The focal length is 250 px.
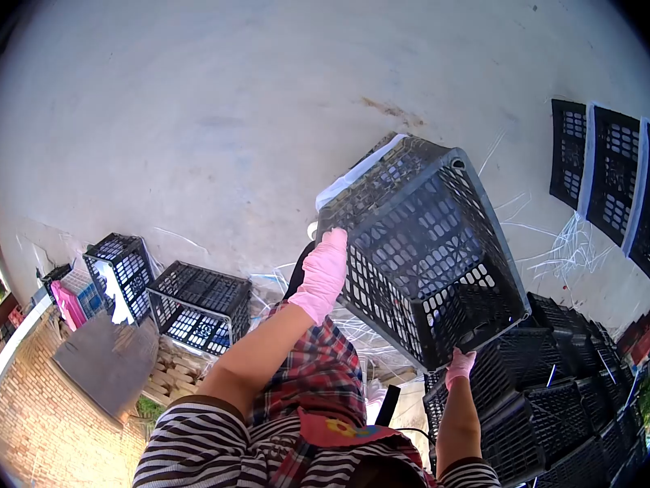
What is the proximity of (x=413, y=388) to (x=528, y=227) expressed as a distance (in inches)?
51.89

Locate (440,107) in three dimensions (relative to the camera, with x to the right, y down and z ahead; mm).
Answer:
(438, -522, 773)

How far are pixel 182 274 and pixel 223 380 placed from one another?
111.9 centimetres

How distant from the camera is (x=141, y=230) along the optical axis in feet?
3.835

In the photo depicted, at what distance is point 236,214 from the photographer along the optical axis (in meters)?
1.046

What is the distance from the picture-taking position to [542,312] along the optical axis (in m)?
0.900

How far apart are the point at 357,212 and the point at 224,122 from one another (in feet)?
2.014

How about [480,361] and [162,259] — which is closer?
[480,361]

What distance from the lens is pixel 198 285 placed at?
1.111 metres

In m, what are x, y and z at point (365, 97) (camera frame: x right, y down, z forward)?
(0.144, -0.519, 0.766)

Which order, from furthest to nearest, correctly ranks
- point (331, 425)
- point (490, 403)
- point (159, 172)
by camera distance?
point (159, 172) → point (490, 403) → point (331, 425)

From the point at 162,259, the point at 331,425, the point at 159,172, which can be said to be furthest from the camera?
the point at 162,259

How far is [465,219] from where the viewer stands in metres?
0.647

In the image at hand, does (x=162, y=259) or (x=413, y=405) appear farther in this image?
(x=413, y=405)

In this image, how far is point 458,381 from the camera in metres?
0.436

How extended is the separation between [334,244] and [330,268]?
39 mm

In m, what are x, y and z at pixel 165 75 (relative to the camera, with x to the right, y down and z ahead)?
(-0.689, -0.748, 0.733)

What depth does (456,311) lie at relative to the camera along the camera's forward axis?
65.1 centimetres

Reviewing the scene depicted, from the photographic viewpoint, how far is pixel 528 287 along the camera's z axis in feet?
3.466

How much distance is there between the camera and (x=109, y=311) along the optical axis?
118.9cm

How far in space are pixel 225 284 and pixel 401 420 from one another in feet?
4.895

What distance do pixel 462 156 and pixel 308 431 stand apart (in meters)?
0.415
